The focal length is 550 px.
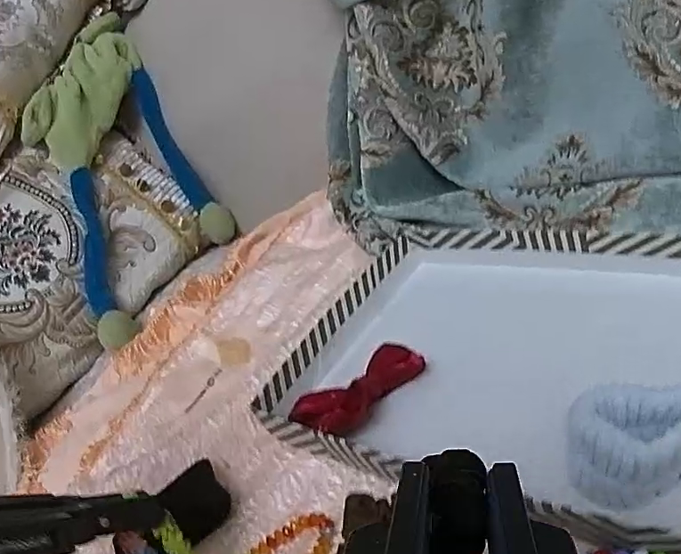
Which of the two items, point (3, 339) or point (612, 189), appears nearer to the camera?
point (612, 189)

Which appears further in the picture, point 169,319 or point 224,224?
point 224,224

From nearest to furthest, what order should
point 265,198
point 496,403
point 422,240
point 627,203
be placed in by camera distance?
point 496,403 → point 627,203 → point 422,240 → point 265,198

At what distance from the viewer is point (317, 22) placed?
66.4 centimetres

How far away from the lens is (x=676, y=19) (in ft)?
1.22

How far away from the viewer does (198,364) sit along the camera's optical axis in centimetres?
58.6

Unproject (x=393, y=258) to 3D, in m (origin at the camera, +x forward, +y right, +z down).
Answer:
(0.505, 0.048, -0.017)

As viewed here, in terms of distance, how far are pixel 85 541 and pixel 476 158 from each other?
0.50 m

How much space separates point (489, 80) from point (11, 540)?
20.71 inches

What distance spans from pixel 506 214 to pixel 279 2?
437 mm

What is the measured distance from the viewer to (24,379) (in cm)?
70.2

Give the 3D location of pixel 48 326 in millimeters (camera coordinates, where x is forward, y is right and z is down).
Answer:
(752, -450, 60)

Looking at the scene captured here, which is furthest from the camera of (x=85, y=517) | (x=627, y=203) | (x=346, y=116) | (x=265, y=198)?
(x=265, y=198)

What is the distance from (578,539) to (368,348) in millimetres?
254

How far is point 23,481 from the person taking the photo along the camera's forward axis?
577mm

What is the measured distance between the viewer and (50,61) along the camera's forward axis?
889 mm

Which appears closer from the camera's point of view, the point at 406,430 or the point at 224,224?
the point at 406,430

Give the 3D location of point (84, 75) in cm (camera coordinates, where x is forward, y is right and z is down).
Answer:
(90.3, -49.1, -38.1)

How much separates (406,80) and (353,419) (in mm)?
363

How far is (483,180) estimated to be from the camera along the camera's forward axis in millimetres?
560

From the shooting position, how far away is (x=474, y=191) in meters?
0.56

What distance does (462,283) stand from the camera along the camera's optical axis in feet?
1.53

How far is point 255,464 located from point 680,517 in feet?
0.98
